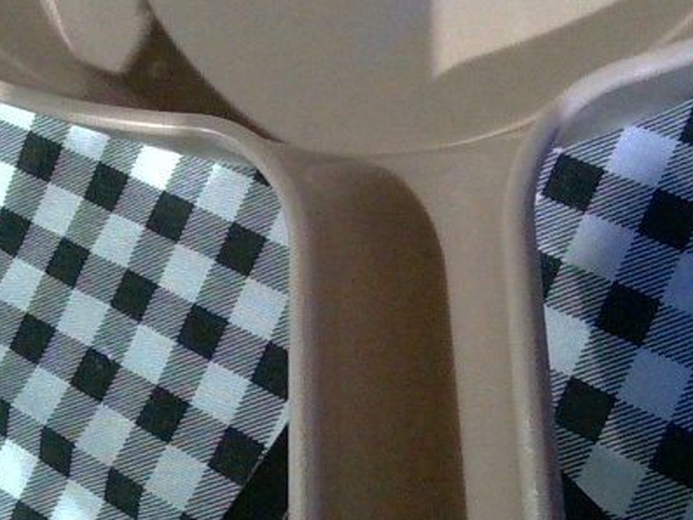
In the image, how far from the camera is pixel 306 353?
7.7cm

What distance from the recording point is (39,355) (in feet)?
0.539

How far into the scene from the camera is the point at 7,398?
0.540 ft

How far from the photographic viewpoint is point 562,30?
0.487ft

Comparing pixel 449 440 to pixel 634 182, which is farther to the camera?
pixel 634 182

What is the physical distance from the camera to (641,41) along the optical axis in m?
0.144

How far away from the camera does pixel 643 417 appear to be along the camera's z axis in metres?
0.135

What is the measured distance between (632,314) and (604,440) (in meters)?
0.025

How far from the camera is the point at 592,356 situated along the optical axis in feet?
0.454

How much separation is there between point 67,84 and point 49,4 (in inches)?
1.18

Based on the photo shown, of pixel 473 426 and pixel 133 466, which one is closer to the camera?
pixel 473 426

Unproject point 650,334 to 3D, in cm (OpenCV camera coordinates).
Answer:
(6.0, 1.5, 13.7)

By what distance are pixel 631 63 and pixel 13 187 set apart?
5.90 inches

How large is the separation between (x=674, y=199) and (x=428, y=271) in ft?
0.238

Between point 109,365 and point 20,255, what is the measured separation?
0.037 metres

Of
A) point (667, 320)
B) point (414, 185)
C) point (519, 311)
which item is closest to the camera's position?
point (519, 311)

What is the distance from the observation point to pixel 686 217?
13.8cm

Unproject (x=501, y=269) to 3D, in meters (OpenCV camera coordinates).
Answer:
(0.017, 0.001, 0.078)

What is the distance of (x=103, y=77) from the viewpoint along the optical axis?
6.69 inches

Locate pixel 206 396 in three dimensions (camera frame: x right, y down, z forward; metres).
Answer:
(-0.031, 0.031, 0.153)

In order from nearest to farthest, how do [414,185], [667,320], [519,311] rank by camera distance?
1. [519,311]
2. [414,185]
3. [667,320]

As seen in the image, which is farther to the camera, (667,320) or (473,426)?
(667,320)

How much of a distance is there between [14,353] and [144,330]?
0.114ft
